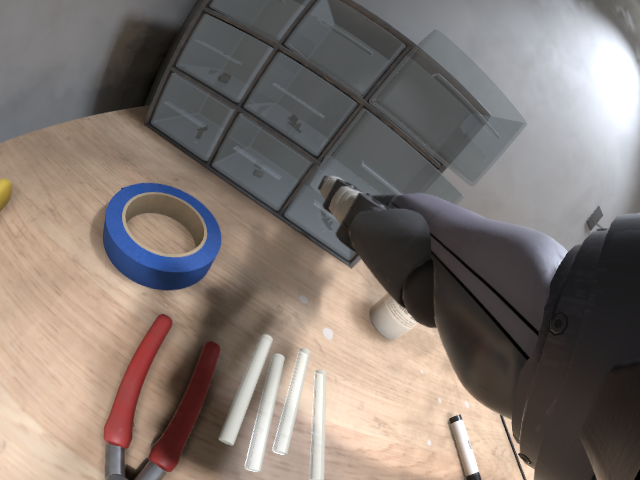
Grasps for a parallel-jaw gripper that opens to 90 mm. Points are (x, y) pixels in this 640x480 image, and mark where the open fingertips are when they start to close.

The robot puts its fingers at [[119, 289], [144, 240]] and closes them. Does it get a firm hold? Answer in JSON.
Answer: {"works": true}

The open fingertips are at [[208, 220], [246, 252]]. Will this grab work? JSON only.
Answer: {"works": false, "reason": "finger_hits_object"}

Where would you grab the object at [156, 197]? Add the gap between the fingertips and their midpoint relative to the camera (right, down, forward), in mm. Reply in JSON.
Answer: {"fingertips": [[97, 212], [136, 227]], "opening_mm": 41, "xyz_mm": [-183, -18, 200]}

